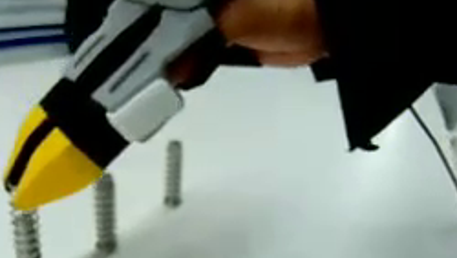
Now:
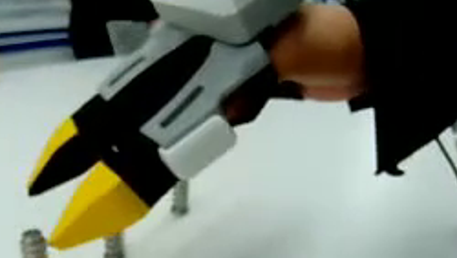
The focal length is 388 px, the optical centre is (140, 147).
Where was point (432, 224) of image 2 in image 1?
[423, 217]
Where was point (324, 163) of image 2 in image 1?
[317, 158]
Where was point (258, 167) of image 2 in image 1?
[251, 161]
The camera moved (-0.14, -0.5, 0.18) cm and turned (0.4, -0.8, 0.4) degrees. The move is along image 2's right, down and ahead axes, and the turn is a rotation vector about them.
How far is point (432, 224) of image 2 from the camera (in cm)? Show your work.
In image 1: (423, 217)
Lens distortion: too large to triangulate
Depth ≈ 30.0 cm
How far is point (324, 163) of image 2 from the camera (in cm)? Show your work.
In image 1: (317, 158)
Lens distortion: too large to triangulate
Depth ≈ 45.5 cm
